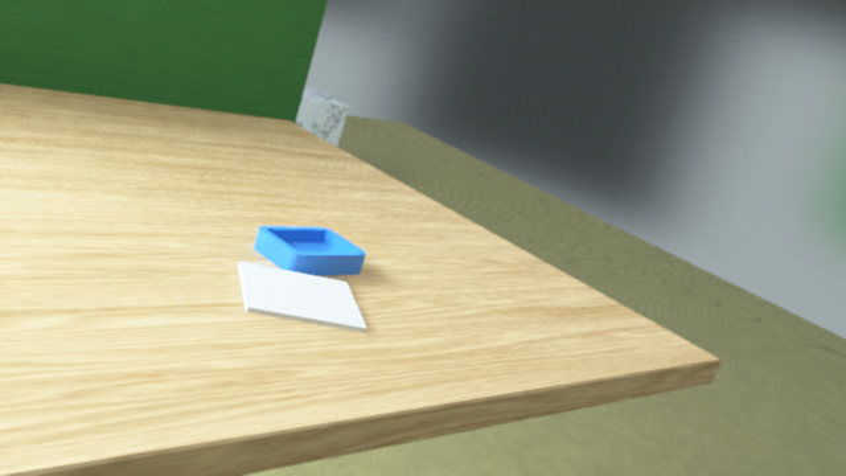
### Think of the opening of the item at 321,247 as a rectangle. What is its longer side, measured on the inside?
0.076m

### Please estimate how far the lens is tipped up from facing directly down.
75 deg

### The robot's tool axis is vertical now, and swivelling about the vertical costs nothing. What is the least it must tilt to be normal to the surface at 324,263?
90 deg

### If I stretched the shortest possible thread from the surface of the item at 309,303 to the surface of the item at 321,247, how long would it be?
0.004m

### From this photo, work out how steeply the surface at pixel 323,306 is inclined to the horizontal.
0 deg

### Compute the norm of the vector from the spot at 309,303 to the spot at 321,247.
0.151m

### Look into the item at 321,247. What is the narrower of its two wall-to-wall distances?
0.055m

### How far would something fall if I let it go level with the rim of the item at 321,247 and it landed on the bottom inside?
0.014m

